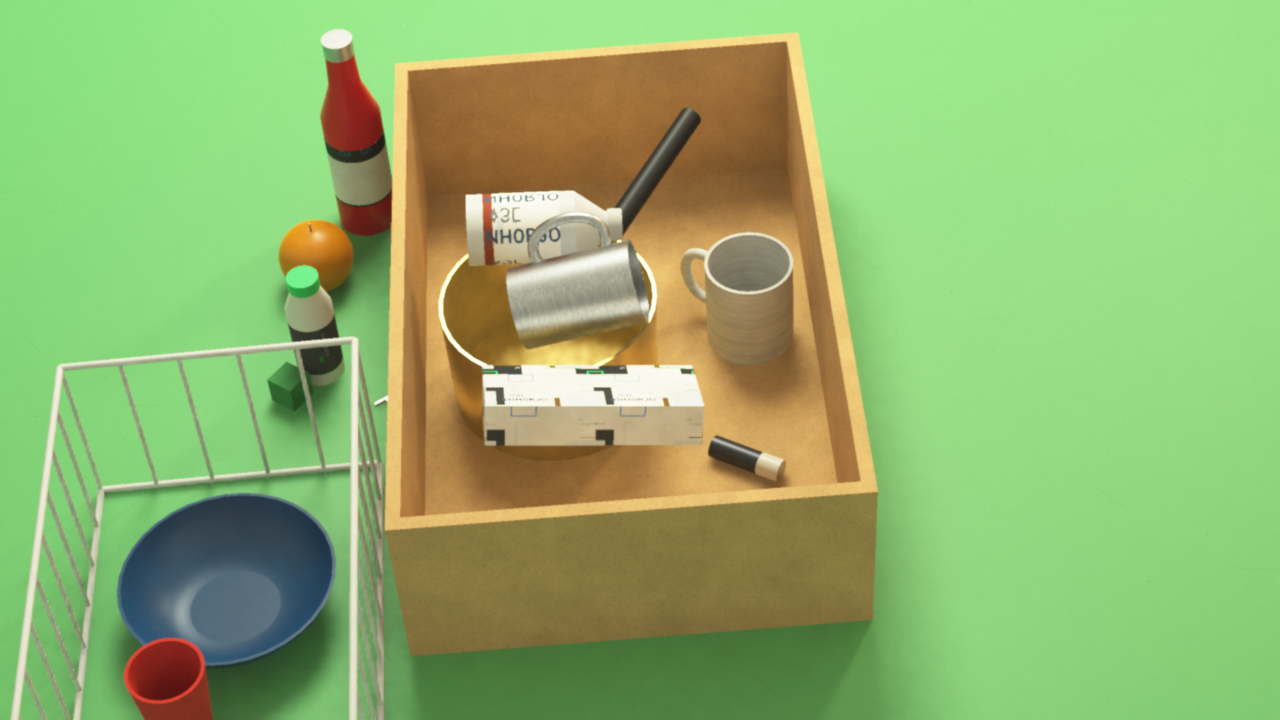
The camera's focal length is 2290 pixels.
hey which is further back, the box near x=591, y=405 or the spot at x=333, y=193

the spot at x=333, y=193

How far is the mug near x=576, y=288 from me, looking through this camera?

approximately 6.7 feet

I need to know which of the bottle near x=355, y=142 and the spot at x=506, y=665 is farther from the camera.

the bottle near x=355, y=142

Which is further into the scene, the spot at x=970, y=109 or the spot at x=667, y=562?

the spot at x=970, y=109

